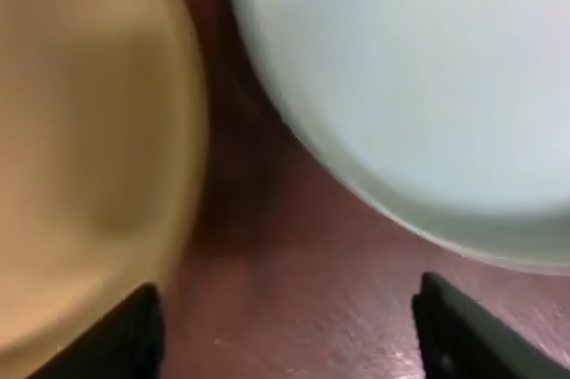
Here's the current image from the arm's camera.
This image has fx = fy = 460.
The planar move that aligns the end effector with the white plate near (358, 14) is 27 millimeters right and 48 millimeters up.
